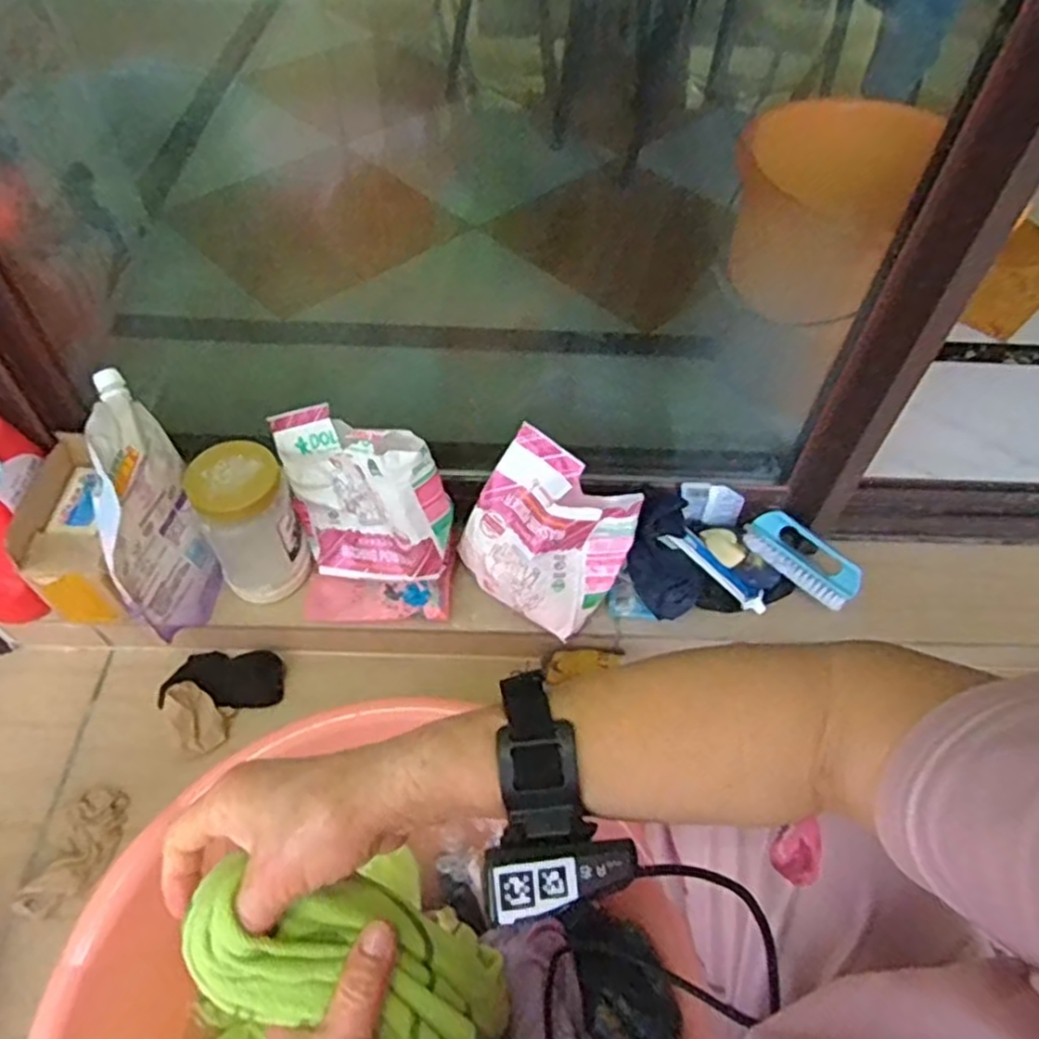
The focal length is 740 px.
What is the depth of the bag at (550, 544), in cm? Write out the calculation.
Opposite edges: (581, 462), (494, 599)
Actual size ≈ 18.0 cm
Size in the image = sqrt((581 - 494)^2 + (599 - 462)^2) = 162 px
Distance from the camera = focal length * actual size / size in the image = 740 * 18.0 / 162 = 82.2 cm
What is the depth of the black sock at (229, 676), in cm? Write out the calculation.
Opposite edges: (161, 684), (285, 680)
Actual size ≈ 14.0 cm
Size in the image = sqrt((285 - 161)^2 + (684 - 680)^2) = 124 px
Distance from the camera = focal length * actual size / size in the image = 740 * 14.0 / 124 = 83.5 cm
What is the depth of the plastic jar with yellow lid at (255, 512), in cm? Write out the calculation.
Opposite edges: (217, 443), (285, 598)
Actual size ≈ 18.7 cm
Size in the image = sqrt((285 - 217)^2 + (598 - 443)^2) = 169 px
Distance from the camera = focal length * actual size / size in the image = 740 * 18.7 / 169 = 81.9 cm
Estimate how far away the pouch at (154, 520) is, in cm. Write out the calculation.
Opposite edges: (98, 371), (185, 628)
Actual size ≈ 28.0 cm
Size in the image = sqrt((185 - 98)^2 + (628 - 371)^2) = 271 px
Distance from the camera = focal length * actual size / size in the image = 740 * 28.0 / 271 = 76.5 cm
